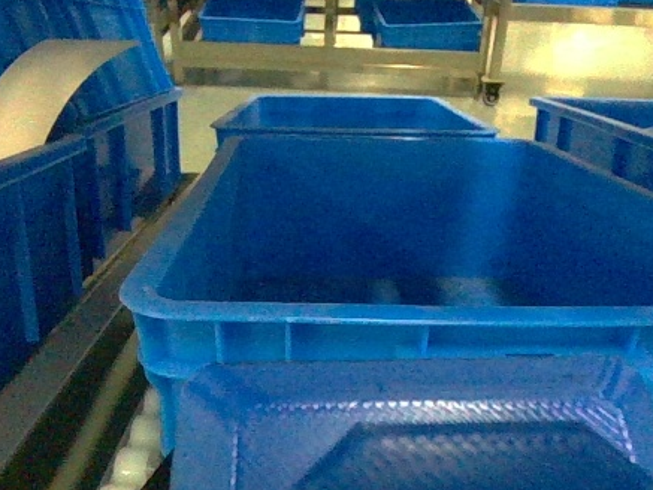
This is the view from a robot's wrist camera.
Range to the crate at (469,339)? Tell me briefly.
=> 22.9 cm or so.
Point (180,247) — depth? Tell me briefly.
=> Estimated at 29.3 cm.
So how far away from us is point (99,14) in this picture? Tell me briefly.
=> About 78.3 cm from the camera.
